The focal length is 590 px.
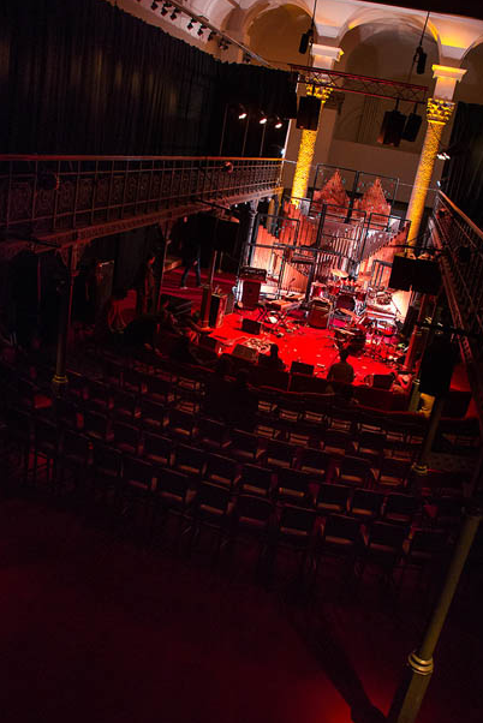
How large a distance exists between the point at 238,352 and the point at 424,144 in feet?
45.6

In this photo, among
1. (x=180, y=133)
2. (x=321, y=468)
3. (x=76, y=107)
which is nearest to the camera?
(x=321, y=468)

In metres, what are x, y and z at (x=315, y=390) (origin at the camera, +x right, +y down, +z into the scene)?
(1.44, 0.57, 11.52)

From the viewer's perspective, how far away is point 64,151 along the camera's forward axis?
12.7m

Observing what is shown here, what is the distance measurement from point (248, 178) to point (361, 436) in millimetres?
14475

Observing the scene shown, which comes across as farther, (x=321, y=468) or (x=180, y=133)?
(x=180, y=133)

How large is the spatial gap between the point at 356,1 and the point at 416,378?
1512 centimetres

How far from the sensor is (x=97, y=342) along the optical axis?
1147 cm

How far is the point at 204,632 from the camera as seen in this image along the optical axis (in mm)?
6127

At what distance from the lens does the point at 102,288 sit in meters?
15.3

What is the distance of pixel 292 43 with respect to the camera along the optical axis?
26060mm

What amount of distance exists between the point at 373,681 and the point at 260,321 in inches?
484

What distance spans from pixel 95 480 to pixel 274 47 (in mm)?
24431

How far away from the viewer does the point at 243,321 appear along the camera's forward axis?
1620 centimetres

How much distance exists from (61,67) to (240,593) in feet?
34.3

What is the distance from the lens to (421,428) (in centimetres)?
990

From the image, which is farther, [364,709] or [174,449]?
[174,449]

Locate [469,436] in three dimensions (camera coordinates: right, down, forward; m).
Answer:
(4.01, 1.32, 10.34)

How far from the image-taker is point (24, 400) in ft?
29.4

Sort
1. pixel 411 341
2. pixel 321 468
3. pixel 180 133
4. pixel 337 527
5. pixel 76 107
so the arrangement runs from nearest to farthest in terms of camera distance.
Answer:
pixel 337 527, pixel 321 468, pixel 76 107, pixel 411 341, pixel 180 133

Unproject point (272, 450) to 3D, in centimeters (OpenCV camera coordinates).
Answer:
(43, 125, 826)

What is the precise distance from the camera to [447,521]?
7.14 metres

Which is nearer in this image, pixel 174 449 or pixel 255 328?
pixel 174 449
